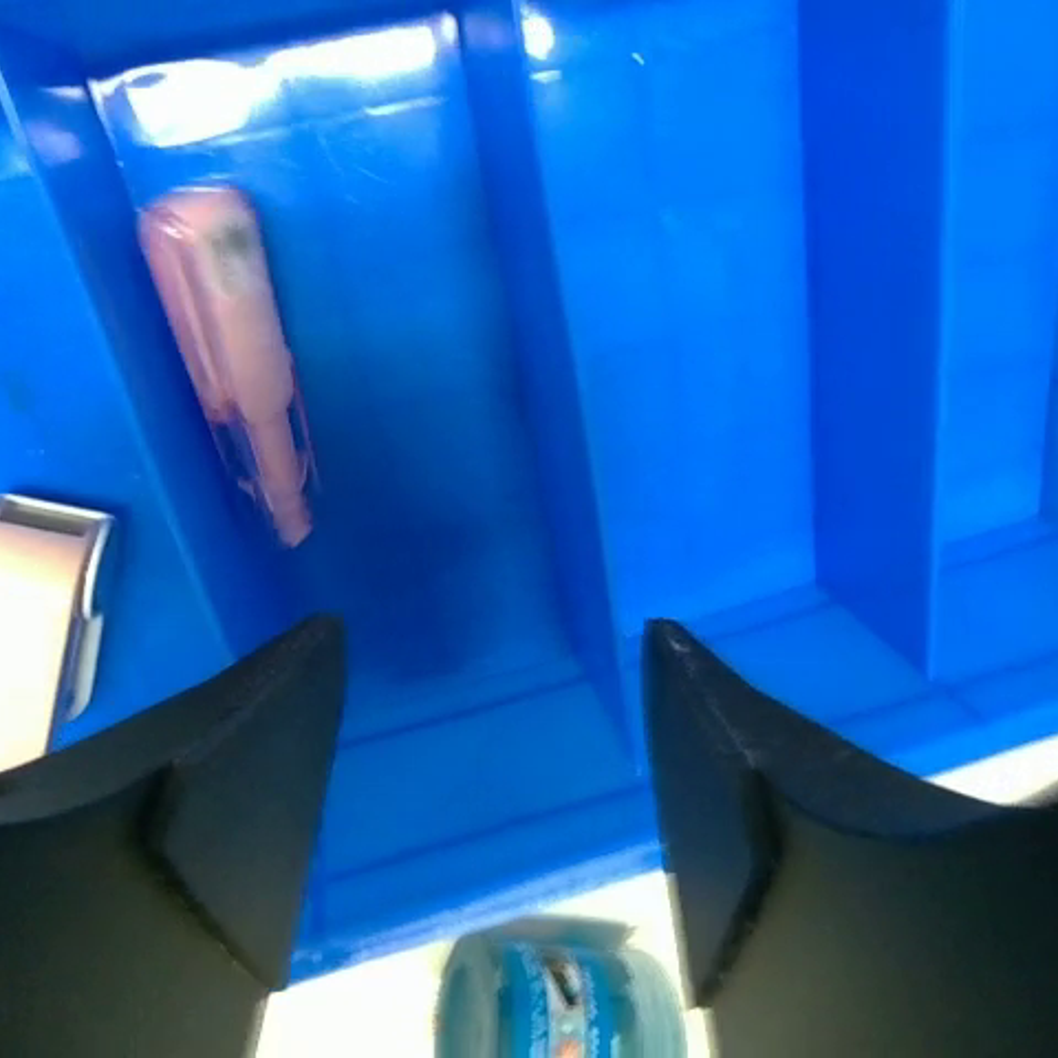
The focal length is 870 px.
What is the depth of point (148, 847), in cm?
6.9
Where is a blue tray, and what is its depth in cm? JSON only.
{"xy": [805, 329], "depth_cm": 23.6}
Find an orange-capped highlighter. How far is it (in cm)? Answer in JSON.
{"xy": [201, 243], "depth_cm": 17.8}
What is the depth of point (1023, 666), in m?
0.223
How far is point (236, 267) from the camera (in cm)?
18.3
